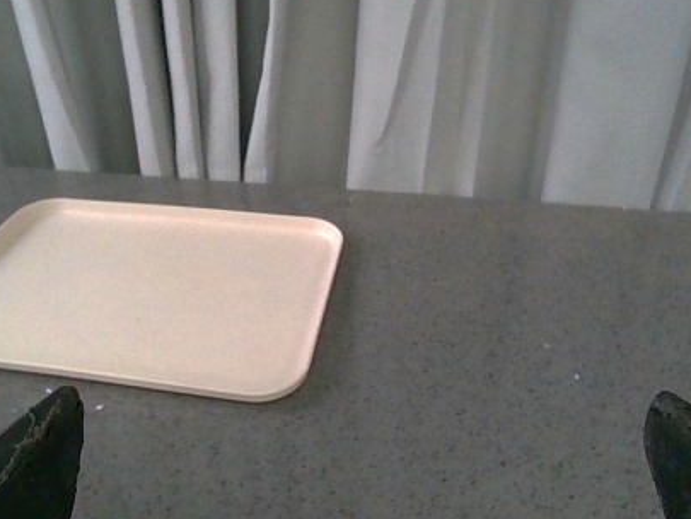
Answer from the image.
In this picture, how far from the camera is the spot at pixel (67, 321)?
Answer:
Along the camera's viewing axis, the spot at pixel (67, 321) is 50cm out.
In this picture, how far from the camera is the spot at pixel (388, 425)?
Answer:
Along the camera's viewing axis, the spot at pixel (388, 425) is 42cm out.
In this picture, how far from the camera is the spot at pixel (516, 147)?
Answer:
Along the camera's viewing axis, the spot at pixel (516, 147) is 66cm out.
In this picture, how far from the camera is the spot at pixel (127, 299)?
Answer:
Along the camera's viewing axis, the spot at pixel (127, 299) is 53cm out.
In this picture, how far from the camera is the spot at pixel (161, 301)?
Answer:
Along the camera's viewing axis, the spot at pixel (161, 301) is 52cm out.
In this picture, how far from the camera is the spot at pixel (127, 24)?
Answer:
Along the camera's viewing axis, the spot at pixel (127, 24) is 61cm out.
